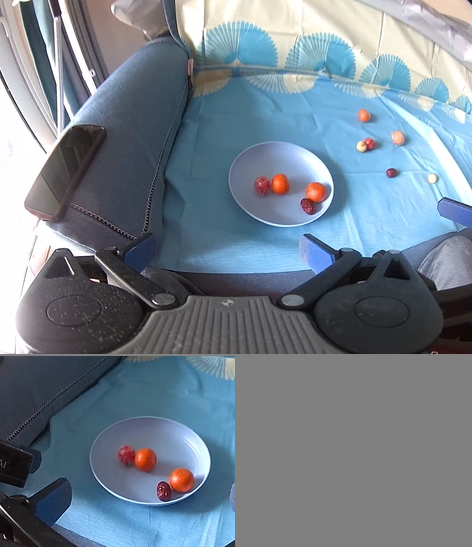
### Need depth of pixel (x=61, y=402) from the camera. Report lengths in cm. No need to be exact.
55

### The blue cloth located at (x=223, y=404) and the plate located at (x=119, y=491): distance (cm)? No need to be exact.
33

### Who is nearer to the camera, pixel (x=156, y=529) or the blue cloth located at (x=223, y=404)?
pixel (x=156, y=529)

### The plate located at (x=119, y=491) is how far from the camera (cm)? No need to be exact.
39

### Pixel (x=217, y=489) — depth (cm)? No need to be exact.
39

### I need the actual distance from pixel (x=59, y=432) to pixel (x=177, y=430), not the on-screen one. Report lengths in cm. No need to be exact.
23

### Camera distance of pixel (x=176, y=443) (cm)? No need to be exact.
46

